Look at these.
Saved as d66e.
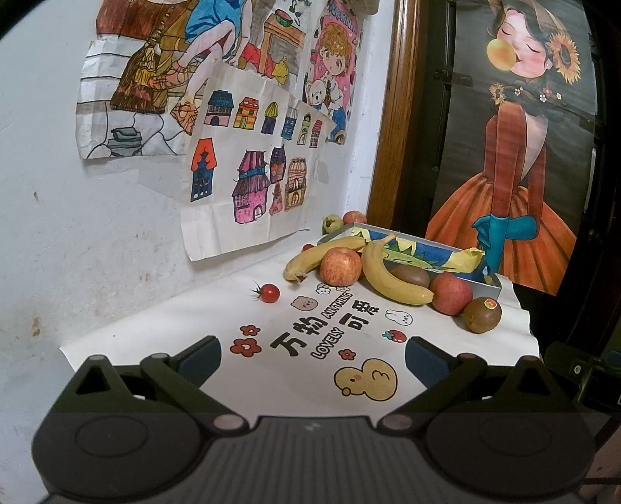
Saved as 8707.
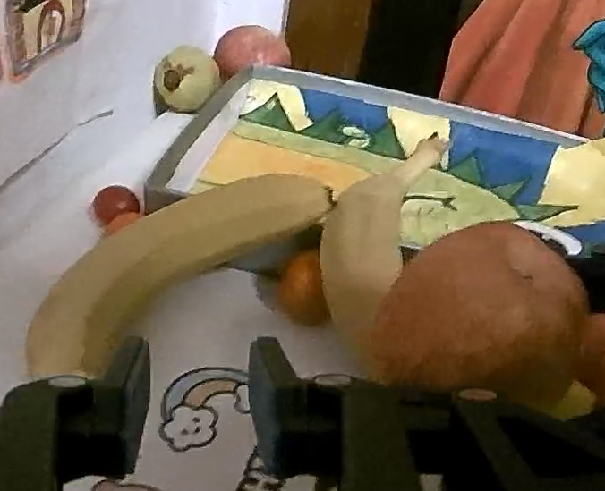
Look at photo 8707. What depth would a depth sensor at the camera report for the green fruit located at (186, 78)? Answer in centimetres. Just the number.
49.1
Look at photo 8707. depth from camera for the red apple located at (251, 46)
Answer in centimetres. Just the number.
55.1
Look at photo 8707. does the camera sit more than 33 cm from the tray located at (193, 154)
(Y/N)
Y
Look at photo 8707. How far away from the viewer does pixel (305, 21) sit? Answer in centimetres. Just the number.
60.8
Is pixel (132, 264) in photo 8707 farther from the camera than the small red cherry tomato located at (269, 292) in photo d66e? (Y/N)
N
